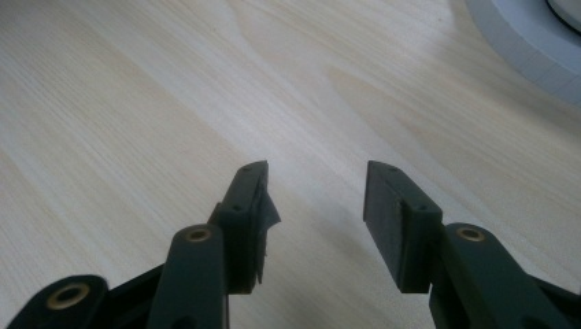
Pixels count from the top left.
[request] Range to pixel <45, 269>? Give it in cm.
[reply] roughly 13.6 cm
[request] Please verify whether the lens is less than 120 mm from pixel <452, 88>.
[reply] no
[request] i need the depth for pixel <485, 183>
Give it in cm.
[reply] roughly 13.7 cm
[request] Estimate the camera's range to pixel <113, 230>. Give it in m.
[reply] roughly 0.140 m
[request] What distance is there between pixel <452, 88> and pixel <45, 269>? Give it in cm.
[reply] roughly 21.6 cm
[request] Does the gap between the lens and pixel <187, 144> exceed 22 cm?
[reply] no
